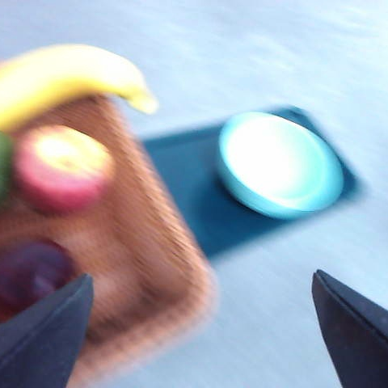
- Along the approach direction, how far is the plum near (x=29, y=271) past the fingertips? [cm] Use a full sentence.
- The remaining forward travel before the fingers are even with the plum near (x=29, y=271) is 10.4 cm.
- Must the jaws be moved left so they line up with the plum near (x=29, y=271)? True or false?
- True.
